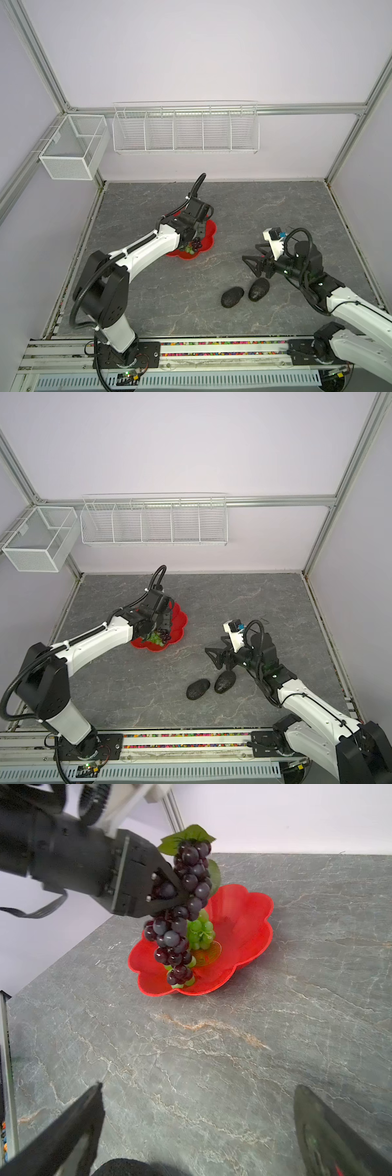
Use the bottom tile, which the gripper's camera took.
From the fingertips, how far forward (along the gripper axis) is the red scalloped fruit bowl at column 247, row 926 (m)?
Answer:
The red scalloped fruit bowl at column 247, row 926 lies ahead of the gripper tips, along the gripper axis, by 0.313 m.
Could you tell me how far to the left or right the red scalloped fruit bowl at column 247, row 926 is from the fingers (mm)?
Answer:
The lateral offset of the red scalloped fruit bowl at column 247, row 926 from the gripper fingertips is 91 mm to the right.
